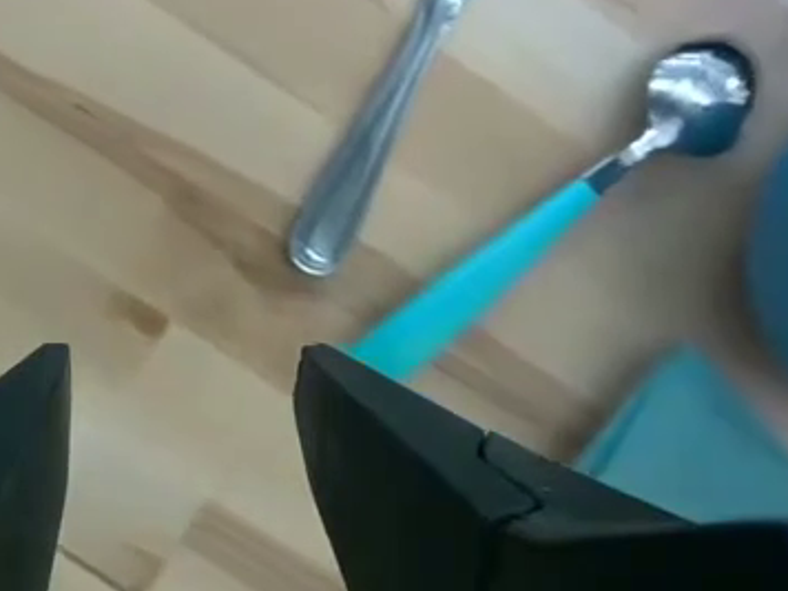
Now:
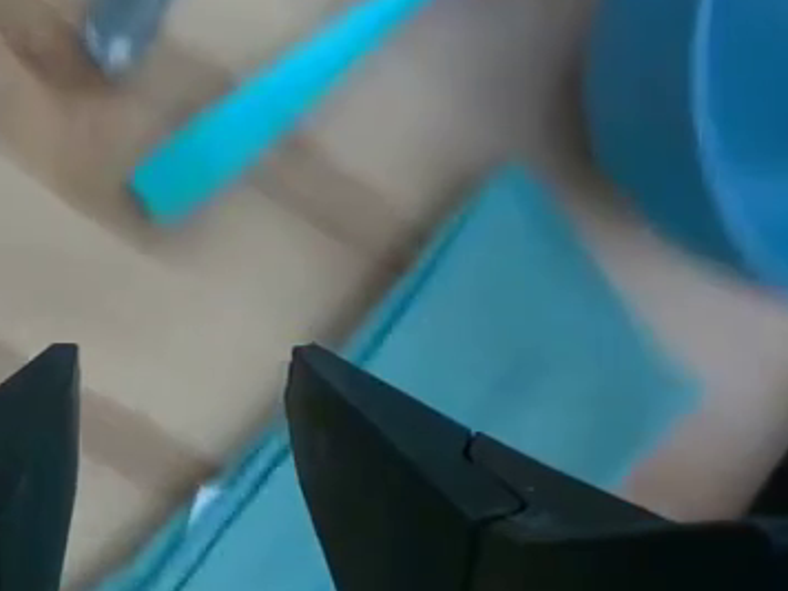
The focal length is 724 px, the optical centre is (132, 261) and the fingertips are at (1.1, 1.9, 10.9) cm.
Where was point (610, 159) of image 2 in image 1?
[779, 335]
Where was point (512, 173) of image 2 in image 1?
[682, 355]
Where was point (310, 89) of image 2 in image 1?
[492, 290]
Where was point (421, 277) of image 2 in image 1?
[603, 454]
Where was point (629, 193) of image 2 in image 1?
out of view
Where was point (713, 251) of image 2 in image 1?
out of view
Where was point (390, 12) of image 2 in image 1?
[560, 216]
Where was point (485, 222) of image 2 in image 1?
[660, 398]
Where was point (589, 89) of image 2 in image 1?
[754, 275]
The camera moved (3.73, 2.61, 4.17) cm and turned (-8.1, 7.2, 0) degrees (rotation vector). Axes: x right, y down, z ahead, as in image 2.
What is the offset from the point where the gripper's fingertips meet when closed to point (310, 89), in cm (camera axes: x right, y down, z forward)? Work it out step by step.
Match in image 1: (492, 290)
Lens distortion: small
Without the rotation = (492, 290) rotated by (8.1, -7.2, 0) degrees = (386, 188)
Parallax in y = 188 − 89 = 99 px
Pixels from centre = 188 − 261 = -73 px
Depth = (focal length × move down − pixels from centre × move ahead) / parallax = (724 × 2.61 − (-73) × 4.17) / 99 = (1889.64 − (-304.41)) / 99 = 2194.05 / 99 = 22.2 cm
Right of the camera = (x − centre x) × depth / focal length = (310 − 132) × 22.2 / 724 = 5.5 cm
Down from the camera = (y − centre y) × depth / focal length = (89 − 261) × 22.2 / 724 = -5.3 cm
From the fingertips = (right, down, depth) − fingertips = (5.5, -5.3, 22.2) − (1.1, 1.9, 10.9) = (4.4, -7.2, 11.3) cm
Between the fingers? no
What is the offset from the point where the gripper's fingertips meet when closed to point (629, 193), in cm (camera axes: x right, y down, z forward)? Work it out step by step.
Match in image 1: out of view, so can't triangulate
Depth ≈ 21.3 cm
Right of the camera ≈ 14.8 cm
Down from the camera ≈ -2.0 cm
From the fingertips = (right, down, depth) − fingertips = (14.8, -2.0, 21.3) − (1.1, 1.9, 10.9) = (13.7, -3.9, 10.4) cm
Between the fingers? no
